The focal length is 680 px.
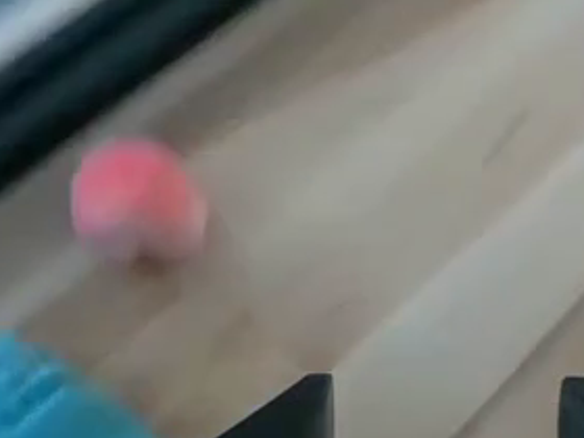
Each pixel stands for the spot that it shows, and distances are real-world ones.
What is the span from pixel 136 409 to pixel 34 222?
0.061m

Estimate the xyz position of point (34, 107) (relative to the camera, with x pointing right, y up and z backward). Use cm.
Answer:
(-6.9, 3.0, -20.0)

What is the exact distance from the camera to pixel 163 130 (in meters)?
0.212

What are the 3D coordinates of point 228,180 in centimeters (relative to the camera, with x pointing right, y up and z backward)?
(-1.8, 1.1, -20.9)

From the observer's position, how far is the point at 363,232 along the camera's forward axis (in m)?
0.207

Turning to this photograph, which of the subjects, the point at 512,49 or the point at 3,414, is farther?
the point at 512,49

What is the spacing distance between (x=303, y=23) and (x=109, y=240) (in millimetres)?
91

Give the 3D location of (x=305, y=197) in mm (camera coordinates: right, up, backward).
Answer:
(5, 6, -209)

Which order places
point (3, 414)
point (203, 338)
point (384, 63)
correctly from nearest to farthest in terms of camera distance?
point (3, 414) → point (203, 338) → point (384, 63)

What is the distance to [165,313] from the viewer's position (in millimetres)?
199

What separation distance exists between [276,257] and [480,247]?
6.3 cm

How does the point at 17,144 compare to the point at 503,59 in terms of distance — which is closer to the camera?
the point at 17,144

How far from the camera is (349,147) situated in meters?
0.213

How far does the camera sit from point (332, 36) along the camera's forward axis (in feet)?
0.729

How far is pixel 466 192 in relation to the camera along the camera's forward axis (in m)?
0.211

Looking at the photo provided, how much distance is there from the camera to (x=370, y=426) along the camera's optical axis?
7.55 inches

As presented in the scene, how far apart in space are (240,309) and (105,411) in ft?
0.151

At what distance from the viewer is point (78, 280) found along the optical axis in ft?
0.657

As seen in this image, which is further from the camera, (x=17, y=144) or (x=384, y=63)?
(x=384, y=63)

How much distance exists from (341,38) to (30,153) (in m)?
0.099

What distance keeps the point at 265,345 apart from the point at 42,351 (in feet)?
0.200

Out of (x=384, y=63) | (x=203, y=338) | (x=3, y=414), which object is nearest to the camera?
(x=3, y=414)

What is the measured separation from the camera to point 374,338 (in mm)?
198
